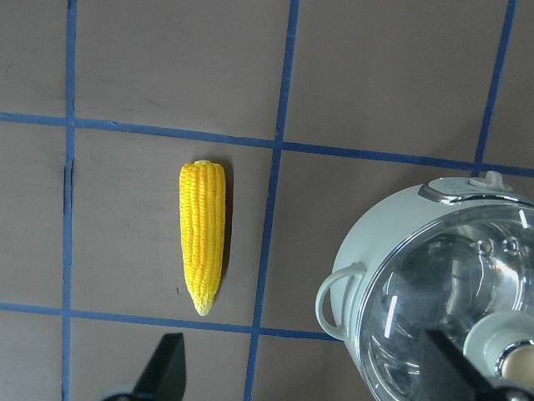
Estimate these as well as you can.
If this shot were displayed unmirrored, unlike a selfie preview, is the corn on the right or left of the lid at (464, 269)?
left

After swapping the positions of the corn and the lid in an editor, which side of the lid is the corn on, left or right?
right

